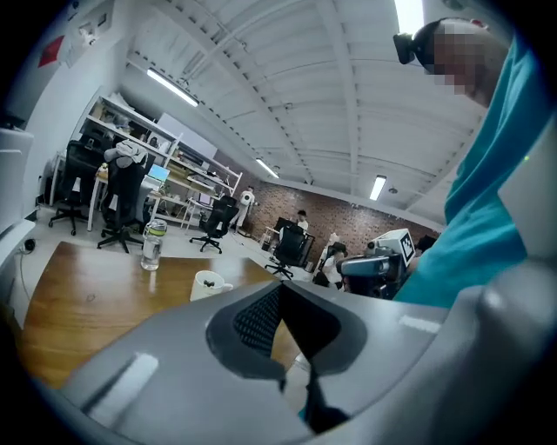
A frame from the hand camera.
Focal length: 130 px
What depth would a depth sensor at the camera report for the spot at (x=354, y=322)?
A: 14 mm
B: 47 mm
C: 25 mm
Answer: B
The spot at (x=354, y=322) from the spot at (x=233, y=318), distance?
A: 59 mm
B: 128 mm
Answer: A
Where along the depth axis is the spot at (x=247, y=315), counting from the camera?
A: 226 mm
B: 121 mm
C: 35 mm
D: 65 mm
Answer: D
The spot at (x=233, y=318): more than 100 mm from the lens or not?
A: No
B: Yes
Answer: A
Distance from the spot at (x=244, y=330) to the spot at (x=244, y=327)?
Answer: 2 mm
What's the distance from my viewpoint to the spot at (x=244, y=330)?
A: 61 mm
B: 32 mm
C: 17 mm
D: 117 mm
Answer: A
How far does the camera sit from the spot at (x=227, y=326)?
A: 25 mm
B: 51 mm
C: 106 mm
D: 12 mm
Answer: B
